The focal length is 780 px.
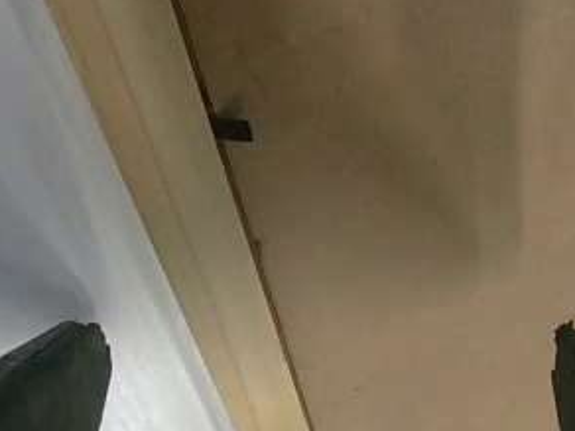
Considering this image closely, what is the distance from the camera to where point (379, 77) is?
0.130 meters

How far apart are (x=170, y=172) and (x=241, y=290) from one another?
31 millimetres

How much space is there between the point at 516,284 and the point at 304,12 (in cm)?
8.5

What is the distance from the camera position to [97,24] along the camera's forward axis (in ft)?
0.359

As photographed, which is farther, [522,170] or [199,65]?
[522,170]

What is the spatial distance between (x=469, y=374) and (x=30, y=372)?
0.111m

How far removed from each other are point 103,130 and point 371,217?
0.177ft

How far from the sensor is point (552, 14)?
0.129 m

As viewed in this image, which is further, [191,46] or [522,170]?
[522,170]

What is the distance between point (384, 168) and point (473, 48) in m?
0.027

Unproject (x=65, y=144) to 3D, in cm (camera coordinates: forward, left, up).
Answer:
(13.0, 3.6, 1.2)

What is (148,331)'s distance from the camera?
0.162 metres

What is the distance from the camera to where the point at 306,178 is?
14.0cm

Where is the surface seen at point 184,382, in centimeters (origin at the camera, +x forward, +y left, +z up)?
(17.4, 2.3, -3.7)

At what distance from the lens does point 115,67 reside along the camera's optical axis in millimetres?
114

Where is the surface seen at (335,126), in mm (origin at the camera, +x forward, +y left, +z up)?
(134, -8, 15)

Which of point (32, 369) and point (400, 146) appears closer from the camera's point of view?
point (32, 369)

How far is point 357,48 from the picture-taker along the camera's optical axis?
0.126 meters

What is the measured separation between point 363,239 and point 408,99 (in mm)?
31

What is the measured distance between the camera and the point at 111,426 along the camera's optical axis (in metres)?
0.178

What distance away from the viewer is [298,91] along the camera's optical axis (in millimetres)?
128
